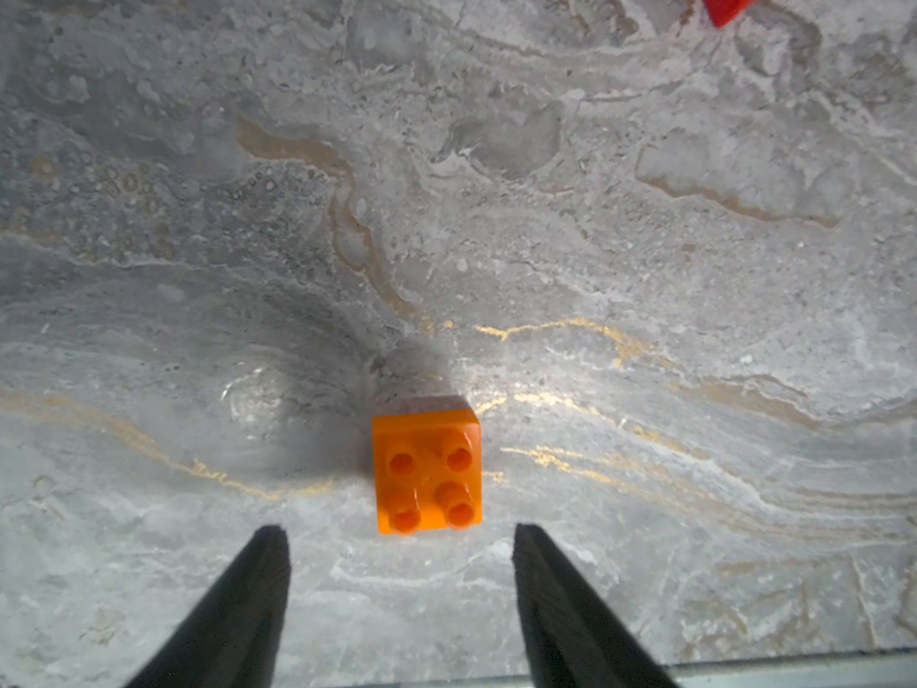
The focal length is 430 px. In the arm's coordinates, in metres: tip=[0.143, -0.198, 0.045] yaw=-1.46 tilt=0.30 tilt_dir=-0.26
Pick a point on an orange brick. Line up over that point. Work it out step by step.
Orange brick: pixel (426, 447)
Spot straight below the gripper: (392, 480)
Offset right in the picture ≈ 0.010 m
Offset up in the picture ≈ 0.008 m
Picture right, in the arm's axes = (cos(yaw), sin(yaw)) = (cos(-1.46), sin(-1.46)) = (0.111, -0.994)
Picture up, in the arm's axes = (-sin(yaw), cos(yaw)) = (0.994, 0.111)
Move = offset right * picture right + offset up * picture up = 0.010 * (0.111, -0.994) + 0.008 * (0.994, 0.111) = (0.009, -0.009) m
Goal = tip + move = (0.143, -0.198) + (0.009, -0.009) = (0.152, -0.207) m
Distance to move = sqrt(0.009^2 + (-0.009)^2) = 0.013 m
Lined up before the move (within 0.02 m)? 0.013 < 0.02, so yes
